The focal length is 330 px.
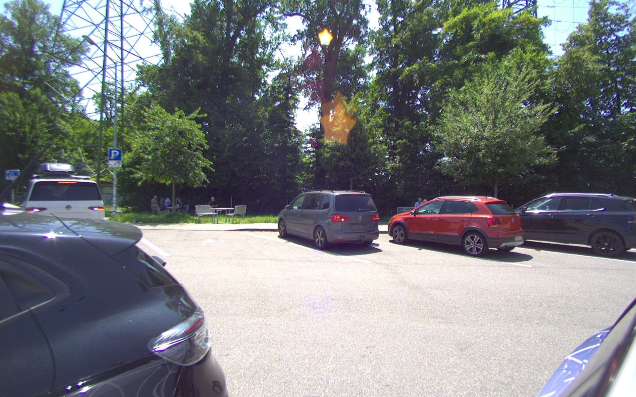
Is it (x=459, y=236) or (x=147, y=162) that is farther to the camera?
(x=147, y=162)

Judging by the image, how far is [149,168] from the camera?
1750 cm

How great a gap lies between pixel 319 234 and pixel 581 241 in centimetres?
707

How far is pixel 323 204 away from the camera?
9.40m

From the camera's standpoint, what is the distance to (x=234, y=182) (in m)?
27.1

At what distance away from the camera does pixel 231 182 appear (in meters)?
27.9

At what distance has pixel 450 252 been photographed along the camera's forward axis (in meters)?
8.56

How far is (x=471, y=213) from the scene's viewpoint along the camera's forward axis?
847 cm

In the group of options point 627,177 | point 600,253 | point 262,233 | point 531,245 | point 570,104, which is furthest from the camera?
point 570,104

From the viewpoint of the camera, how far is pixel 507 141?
1599 cm

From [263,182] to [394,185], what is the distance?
43.5 feet

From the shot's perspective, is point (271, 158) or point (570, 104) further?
point (271, 158)

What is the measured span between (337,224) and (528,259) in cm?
458

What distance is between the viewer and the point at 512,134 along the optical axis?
15688 millimetres

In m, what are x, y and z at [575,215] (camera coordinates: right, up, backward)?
(7.09, -0.54, -8.91)

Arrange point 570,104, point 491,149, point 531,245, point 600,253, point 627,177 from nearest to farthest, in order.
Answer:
point 600,253 → point 531,245 → point 491,149 → point 627,177 → point 570,104

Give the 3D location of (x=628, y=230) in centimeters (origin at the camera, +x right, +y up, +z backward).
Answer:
(778, -84, -812)

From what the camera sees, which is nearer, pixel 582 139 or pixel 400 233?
pixel 400 233

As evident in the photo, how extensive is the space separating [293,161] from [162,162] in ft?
36.3

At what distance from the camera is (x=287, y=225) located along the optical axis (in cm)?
1112

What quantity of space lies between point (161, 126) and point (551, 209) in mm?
18363

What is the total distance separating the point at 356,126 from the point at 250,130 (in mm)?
14080

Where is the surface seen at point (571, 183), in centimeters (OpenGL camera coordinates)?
(1743, 72, -2221)
